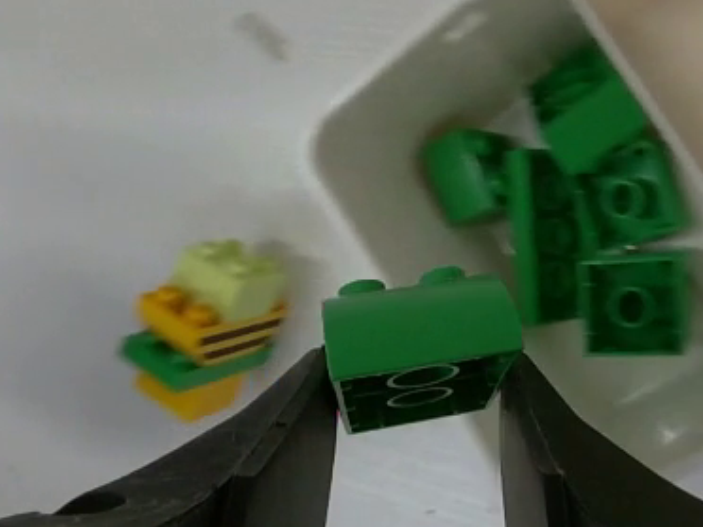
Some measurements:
### depth of the point at 571,514
Report lengths in mm. Return JSON.
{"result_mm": 69}

### depth of the point at 140,93
Report lengths in mm. Return JSON.
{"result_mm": 374}

### depth of the point at 350,61
Report lengths in mm. Return JSON.
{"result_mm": 320}

### depth of the point at 188,312
Report lengths in mm. Return JSON.
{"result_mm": 295}

### depth of the point at 445,316
Report lengths in mm. Return JSON.
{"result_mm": 120}

### depth of the point at 63,425
Report lengths in mm. Return JSON.
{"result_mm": 416}

